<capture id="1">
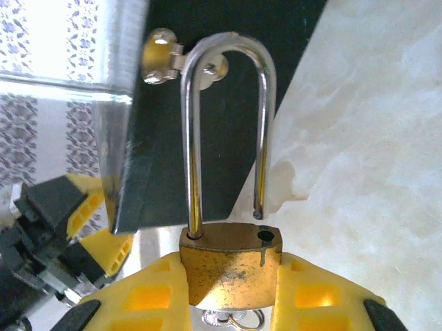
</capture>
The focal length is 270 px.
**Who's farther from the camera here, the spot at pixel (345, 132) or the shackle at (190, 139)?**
the spot at pixel (345, 132)

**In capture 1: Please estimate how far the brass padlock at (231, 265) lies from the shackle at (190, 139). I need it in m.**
0.038 meters

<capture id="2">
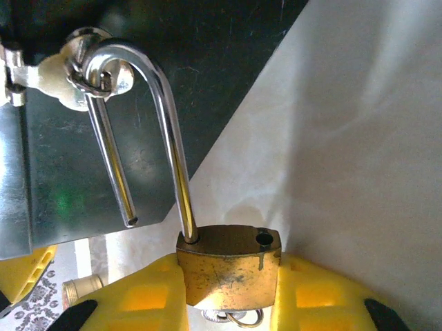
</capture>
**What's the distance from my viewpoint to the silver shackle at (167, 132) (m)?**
0.075 meters

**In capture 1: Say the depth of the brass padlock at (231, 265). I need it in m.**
0.079 meters

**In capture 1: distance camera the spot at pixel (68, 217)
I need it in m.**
0.220 meters

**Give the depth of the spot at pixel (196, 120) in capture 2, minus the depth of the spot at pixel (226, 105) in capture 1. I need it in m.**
-0.035 meters

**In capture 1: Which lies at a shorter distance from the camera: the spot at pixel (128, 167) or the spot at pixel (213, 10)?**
the spot at pixel (213, 10)

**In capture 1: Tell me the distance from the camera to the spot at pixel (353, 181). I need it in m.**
0.122 meters

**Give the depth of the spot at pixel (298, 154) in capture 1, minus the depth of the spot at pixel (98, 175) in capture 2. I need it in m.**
0.033 meters

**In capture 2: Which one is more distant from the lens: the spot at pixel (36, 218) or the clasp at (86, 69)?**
the spot at pixel (36, 218)

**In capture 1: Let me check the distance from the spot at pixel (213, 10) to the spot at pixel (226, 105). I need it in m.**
0.047 meters

